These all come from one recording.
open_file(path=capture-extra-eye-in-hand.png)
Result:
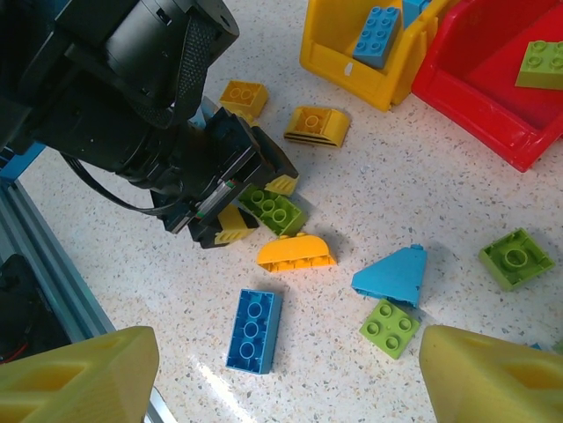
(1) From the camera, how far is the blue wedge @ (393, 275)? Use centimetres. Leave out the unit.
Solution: 25.0
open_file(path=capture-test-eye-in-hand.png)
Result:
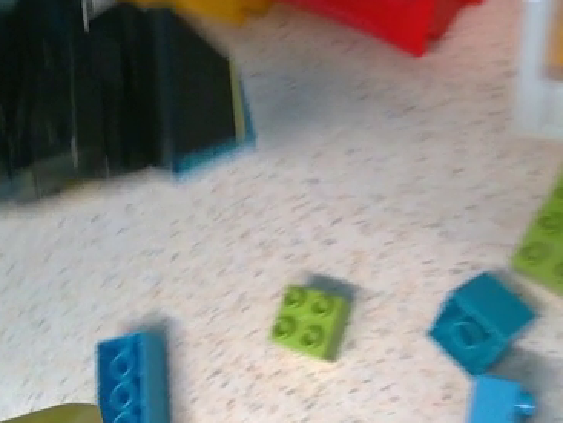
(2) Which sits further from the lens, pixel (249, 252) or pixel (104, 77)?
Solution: pixel (249, 252)
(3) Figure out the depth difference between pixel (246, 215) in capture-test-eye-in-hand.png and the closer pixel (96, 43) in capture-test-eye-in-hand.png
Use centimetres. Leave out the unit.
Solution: 17.4
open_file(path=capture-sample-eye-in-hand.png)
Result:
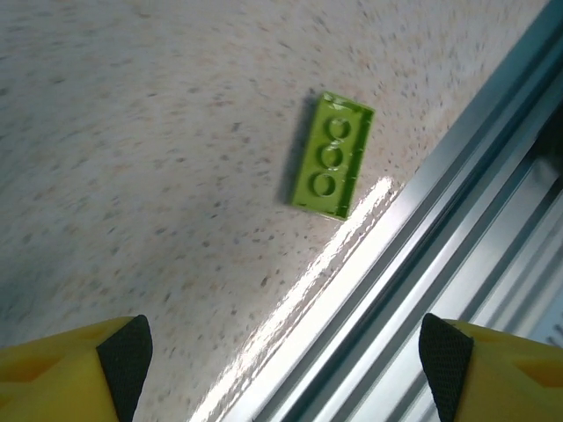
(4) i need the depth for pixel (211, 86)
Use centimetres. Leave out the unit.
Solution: 18.2
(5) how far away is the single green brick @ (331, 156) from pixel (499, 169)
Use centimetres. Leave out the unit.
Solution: 12.1
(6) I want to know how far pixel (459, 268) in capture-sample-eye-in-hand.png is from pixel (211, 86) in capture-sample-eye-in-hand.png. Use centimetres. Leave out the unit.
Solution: 18.4
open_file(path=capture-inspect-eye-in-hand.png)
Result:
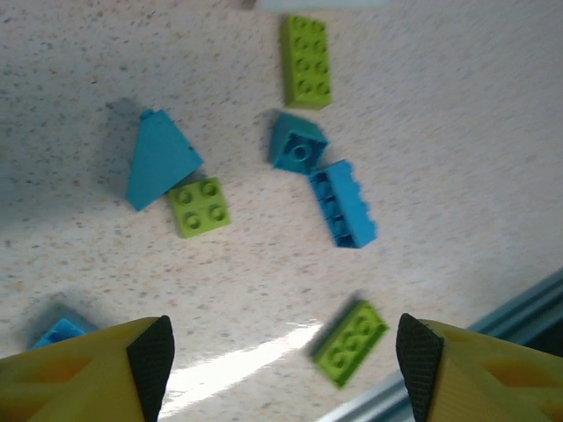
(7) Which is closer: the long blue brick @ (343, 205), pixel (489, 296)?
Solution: long blue brick @ (343, 205)
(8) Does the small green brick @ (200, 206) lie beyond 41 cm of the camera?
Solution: no
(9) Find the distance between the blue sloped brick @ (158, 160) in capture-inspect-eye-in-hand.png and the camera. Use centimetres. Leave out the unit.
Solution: 19.2
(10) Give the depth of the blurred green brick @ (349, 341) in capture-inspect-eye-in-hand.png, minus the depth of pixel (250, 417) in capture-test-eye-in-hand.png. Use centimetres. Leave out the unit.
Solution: -5.4
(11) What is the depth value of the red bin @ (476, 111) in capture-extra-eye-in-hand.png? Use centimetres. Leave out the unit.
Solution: 26.6
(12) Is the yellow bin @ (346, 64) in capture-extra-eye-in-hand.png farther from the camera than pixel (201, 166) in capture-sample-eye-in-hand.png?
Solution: yes
